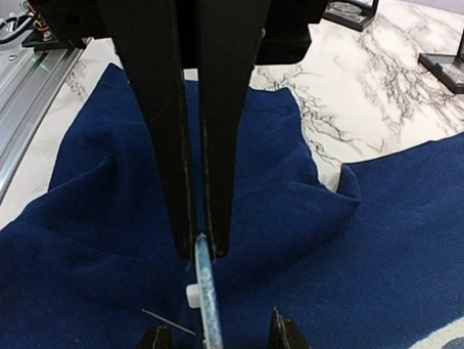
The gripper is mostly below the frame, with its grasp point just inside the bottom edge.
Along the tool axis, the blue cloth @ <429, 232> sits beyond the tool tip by 8.2 cm.
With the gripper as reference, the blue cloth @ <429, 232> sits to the right.
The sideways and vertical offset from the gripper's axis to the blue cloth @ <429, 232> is 13.2 cm to the right and 2.8 cm down.
